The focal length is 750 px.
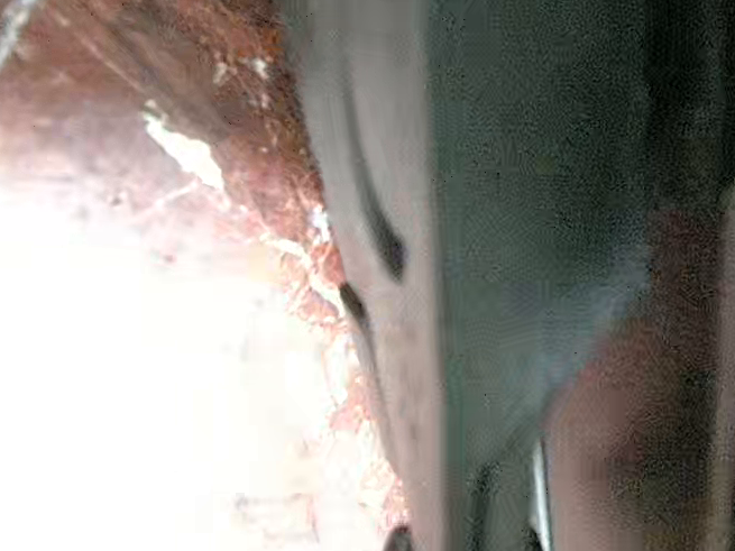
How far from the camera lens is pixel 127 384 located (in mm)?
132

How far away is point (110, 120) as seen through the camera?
0.354ft

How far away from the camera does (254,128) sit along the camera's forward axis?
121 mm

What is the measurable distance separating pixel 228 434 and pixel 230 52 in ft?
0.227

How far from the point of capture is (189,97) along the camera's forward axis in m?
0.112

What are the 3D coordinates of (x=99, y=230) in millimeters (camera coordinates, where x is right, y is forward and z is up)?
(-38, 116, 7)

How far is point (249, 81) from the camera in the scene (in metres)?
0.116

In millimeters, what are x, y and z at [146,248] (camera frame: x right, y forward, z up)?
(-33, 121, 5)

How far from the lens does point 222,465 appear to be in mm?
154

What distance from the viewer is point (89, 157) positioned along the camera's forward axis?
0.358 feet

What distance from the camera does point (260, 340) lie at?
0.144m

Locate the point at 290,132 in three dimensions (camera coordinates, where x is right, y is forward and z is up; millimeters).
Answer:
(-12, 125, 23)

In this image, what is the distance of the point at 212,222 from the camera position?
125 mm

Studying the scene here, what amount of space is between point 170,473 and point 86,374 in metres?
0.028
